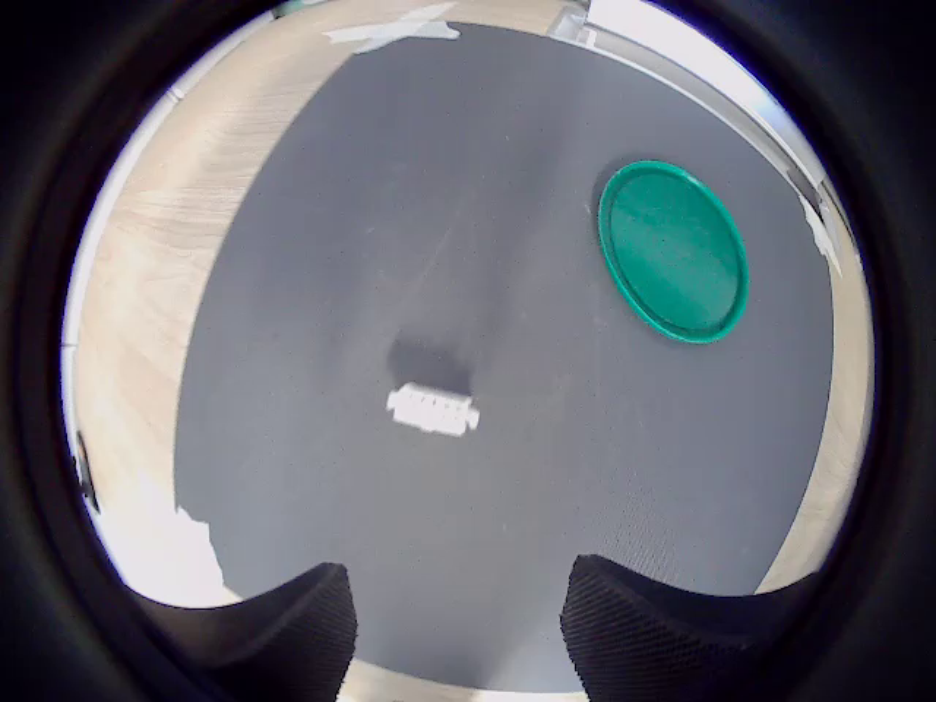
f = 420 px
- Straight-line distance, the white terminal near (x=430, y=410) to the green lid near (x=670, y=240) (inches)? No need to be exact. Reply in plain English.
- Straight line: 5 in.
